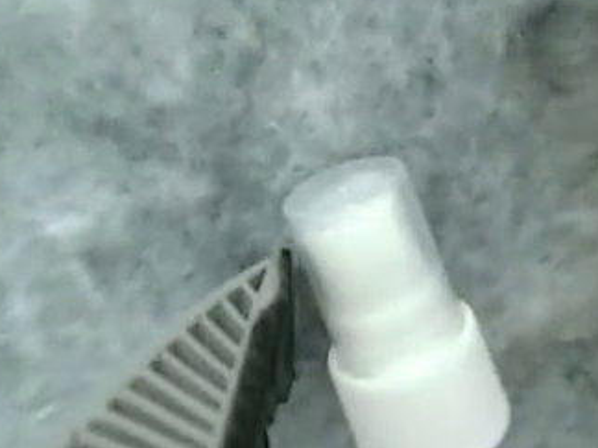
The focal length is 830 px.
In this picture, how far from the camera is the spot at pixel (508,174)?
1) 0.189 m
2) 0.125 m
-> 2
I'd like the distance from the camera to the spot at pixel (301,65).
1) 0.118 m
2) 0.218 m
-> 1
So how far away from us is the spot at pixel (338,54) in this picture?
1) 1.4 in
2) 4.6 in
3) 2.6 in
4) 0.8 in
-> 2
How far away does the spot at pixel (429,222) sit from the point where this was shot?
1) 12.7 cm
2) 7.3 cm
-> 1
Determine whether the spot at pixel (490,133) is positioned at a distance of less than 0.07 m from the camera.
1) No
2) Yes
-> 1
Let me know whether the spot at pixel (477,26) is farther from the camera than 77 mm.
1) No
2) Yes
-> 2
